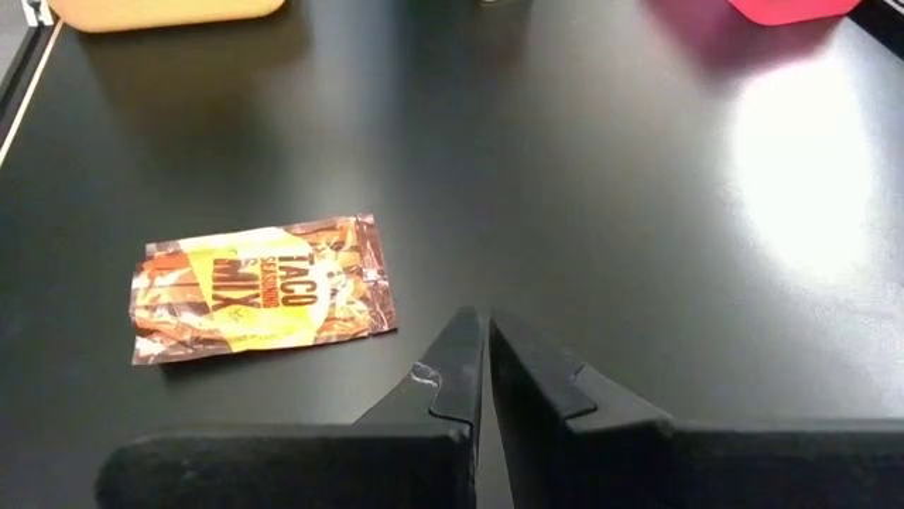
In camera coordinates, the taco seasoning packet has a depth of 24.3 centimeters.
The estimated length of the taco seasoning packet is 12.5 centimeters.
